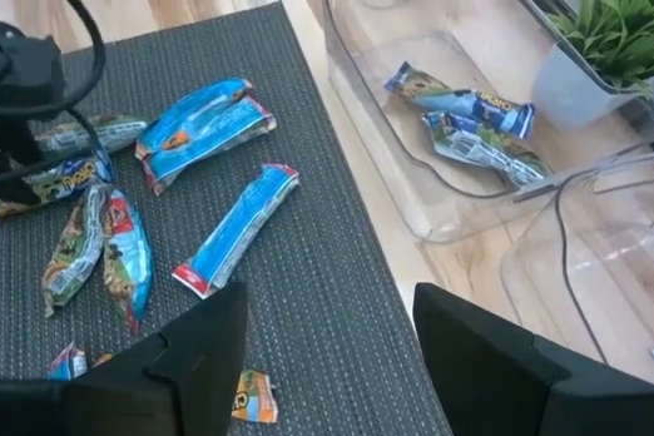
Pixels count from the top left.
> Quick check: is the hand left or right of the white pot @ [571, 99] in the frame?
left
> are the fingers sitting to the right of the plant? Answer yes or no.
no
